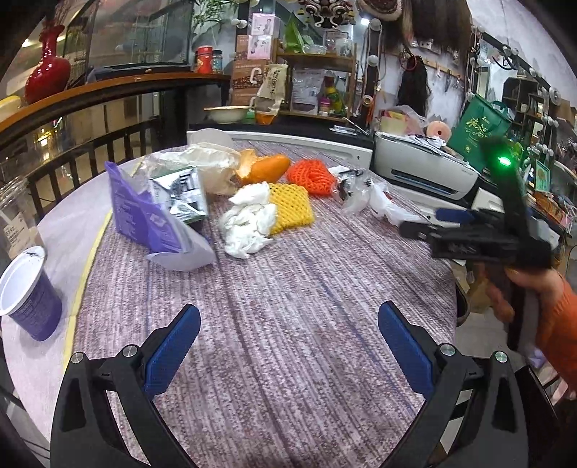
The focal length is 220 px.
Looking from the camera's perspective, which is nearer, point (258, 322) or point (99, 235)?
point (258, 322)

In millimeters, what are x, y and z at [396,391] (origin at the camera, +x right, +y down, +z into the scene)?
(76, 106, 117)

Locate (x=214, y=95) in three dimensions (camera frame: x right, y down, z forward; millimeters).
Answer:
(-458, -890, 1077)

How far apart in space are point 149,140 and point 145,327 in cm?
158.8

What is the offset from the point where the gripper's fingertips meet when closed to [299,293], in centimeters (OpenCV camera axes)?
(0.9, 1.0, 5.8)

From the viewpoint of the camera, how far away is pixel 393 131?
664 millimetres

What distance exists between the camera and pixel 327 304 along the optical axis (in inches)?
7.12

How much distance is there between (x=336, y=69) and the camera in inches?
30.34

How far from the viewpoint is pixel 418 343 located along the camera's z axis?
70 millimetres

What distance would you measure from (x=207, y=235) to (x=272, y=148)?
42.2 cm

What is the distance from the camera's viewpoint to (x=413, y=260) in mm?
236

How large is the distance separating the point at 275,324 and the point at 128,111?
1578mm

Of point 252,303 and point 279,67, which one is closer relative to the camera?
point 252,303

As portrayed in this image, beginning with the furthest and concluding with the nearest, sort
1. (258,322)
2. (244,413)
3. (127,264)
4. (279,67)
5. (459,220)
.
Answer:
(279,67)
(459,220)
(127,264)
(258,322)
(244,413)

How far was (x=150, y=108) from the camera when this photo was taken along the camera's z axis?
1136 millimetres

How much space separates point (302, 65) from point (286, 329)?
1076 mm

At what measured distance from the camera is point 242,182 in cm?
33.2

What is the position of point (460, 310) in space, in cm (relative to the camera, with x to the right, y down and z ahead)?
(40.7, 16.5, 39.1)

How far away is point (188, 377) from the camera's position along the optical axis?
117 mm

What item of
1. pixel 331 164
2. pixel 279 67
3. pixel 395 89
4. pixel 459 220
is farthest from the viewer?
pixel 395 89

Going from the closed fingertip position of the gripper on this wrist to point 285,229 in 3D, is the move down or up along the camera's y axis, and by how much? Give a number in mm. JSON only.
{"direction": "up", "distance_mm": 50}

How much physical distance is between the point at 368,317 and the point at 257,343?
0.09 m

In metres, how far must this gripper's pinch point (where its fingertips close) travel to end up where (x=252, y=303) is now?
0.06

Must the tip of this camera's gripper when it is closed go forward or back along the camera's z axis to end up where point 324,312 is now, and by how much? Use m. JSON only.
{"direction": "forward", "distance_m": 0.044}

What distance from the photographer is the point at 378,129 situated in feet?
2.26

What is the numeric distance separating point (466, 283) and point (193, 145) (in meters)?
1.28

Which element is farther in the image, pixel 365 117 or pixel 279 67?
pixel 365 117
